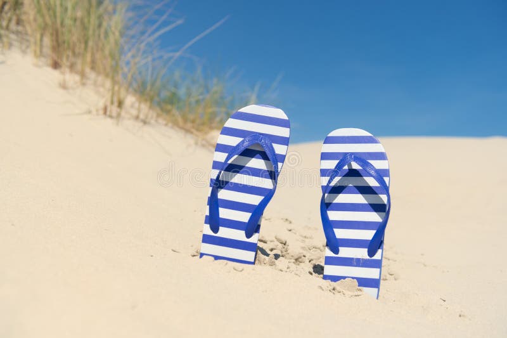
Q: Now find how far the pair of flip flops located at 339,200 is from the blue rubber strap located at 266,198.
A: 4.8 inches
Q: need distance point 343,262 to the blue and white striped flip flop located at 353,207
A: 3.2 inches
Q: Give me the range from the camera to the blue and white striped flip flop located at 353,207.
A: 34.6 inches
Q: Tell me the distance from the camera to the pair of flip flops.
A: 35.0 inches
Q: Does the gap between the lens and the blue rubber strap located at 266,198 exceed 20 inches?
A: Yes
